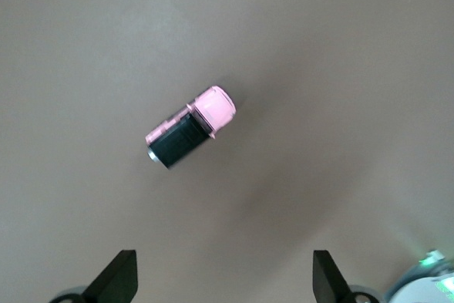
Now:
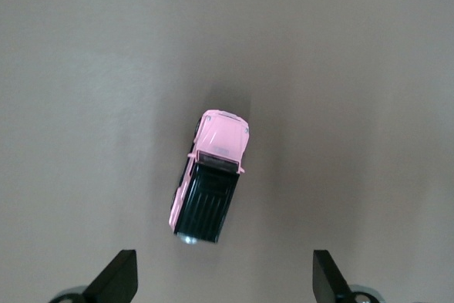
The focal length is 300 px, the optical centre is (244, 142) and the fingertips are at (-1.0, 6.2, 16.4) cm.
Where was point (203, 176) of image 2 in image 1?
[188, 123]
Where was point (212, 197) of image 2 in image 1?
[184, 140]
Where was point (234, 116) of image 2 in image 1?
[230, 101]
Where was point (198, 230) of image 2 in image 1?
[163, 155]
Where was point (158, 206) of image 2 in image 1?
[145, 124]
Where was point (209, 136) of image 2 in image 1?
[206, 103]
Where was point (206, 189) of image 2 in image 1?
[184, 132]
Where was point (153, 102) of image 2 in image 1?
[186, 57]
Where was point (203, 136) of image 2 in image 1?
[203, 101]
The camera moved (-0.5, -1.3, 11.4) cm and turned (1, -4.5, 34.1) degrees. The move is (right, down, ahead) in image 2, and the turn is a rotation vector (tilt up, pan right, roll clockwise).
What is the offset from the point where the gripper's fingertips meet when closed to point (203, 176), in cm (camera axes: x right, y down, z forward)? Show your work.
Match in image 1: (188, 123)
Lens distortion: small
With the camera's turn undone = (188, 123) rotated by (-1, 4.5, -34.1) degrees = (211, 156)
Disparity in y = 156 - 176 = -20 px
Pixels from centre = 156 - 142 = 14 px
Depth = (focal length * move down - pixels from centre * move ahead) / disparity = (300 * (-1.3) - 14 * 11.4) / (-20) = (-390 - 159.6) / (-20) = -549.6 / (-20) = 27.5 cm
Right of the camera = (x - centre x) * depth / focal length = (203 - 244) * 27.5 / 300 = -3.8 cm
Down from the camera = (y - centre y) * depth / focal length = (176 - 142) * 27.5 / 300 = 3.1 cm
From the fingertips = (right, down, depth) - fingertips = (-3.8, 3.1, 27.5) - (-1.0, 6.2, 16.4) = (-2.8, -3.1, 11.1) cm
Between the fingers? no
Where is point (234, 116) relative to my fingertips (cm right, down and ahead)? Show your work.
Match in image 1: (230, 101)
Lens distortion: small
With the camera's turn undone = (230, 101) rotated by (-1, 4.5, -34.1) degrees = (233, 114)
Disparity in y = 114 - 116 = -2 px, too small to triangulate
Depth by eye ≈ 30.1 cm
Right of the camera = (x - centre x) * depth / focal length = (234 - 244) * 30.1 / 300 = -1.0 cm
Down from the camera = (y - centre y) * depth / focal length = (116 - 142) * 30.1 / 300 = -2.6 cm
From the fingertips = (right, down, depth) - fingertips = (-1.0, -2.6, 30.1) - (-1.0, 6.2, 16.4) = (0.0, -8.8, 13.7) cm
Between the fingers? no
